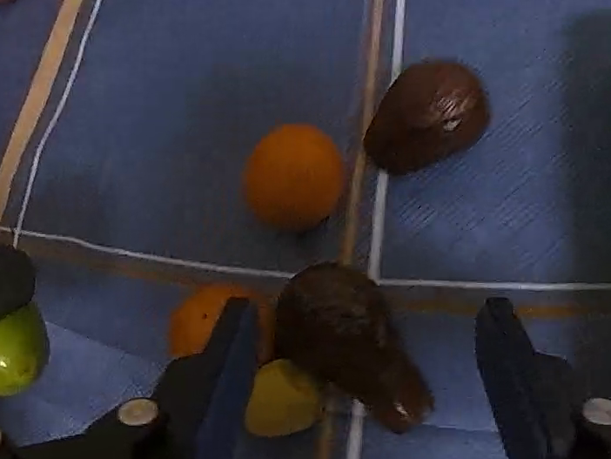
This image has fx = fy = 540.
Operator: If the green fruit @ [0, 359] were pulled directly toward the dark brown fruit @ [333, 323], would it move to the left or right in the image?
[1] left [2] right
Robot: 2
Operator: To pass between the green fruit @ [0, 359] and the dark brown fruit @ [333, 323] without going around either, which side of the dark brown fruit @ [333, 323] should the fingers skim past, left or right?
[1] right [2] left
Robot: 2
